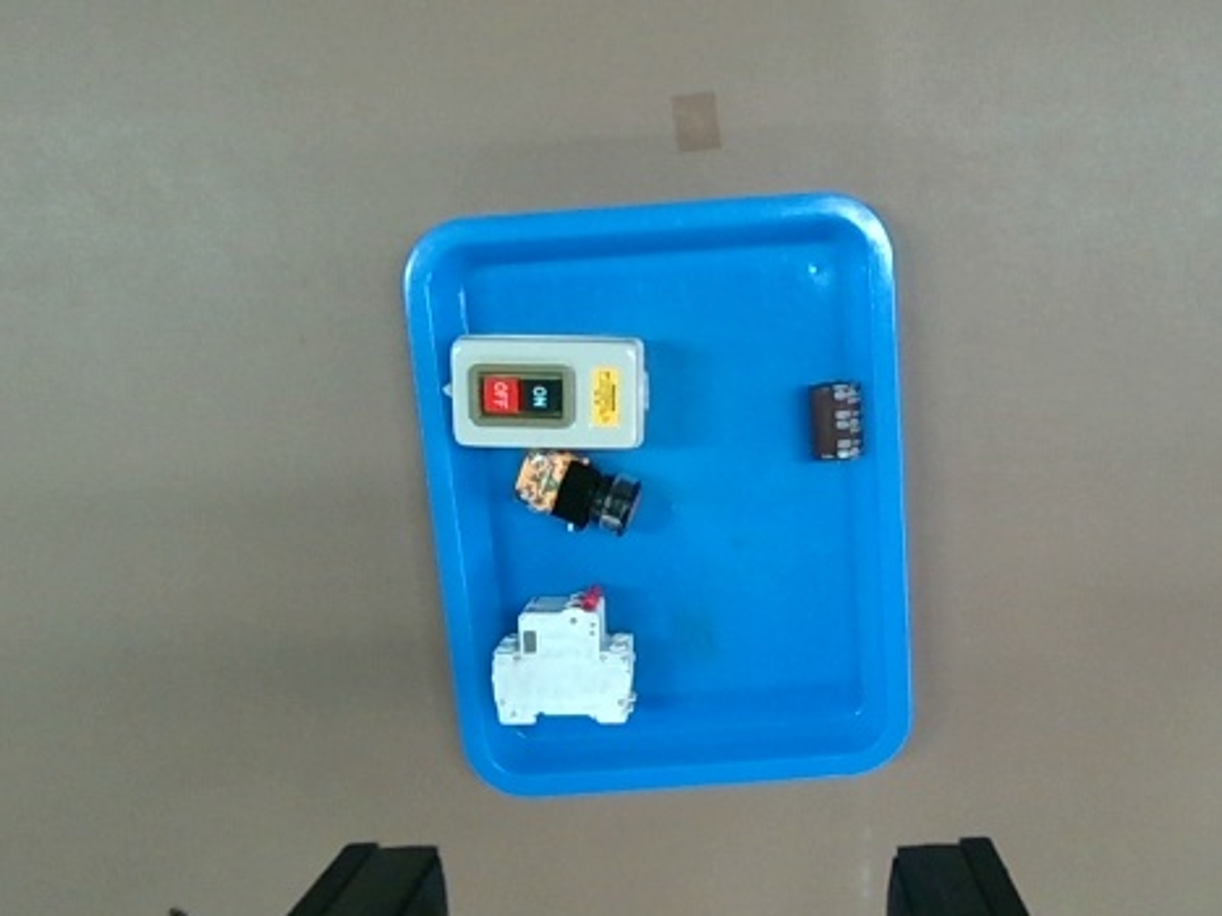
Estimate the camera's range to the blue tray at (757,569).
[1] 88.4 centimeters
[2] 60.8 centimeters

[2] 60.8 centimeters

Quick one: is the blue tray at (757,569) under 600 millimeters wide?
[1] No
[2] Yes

[2] Yes

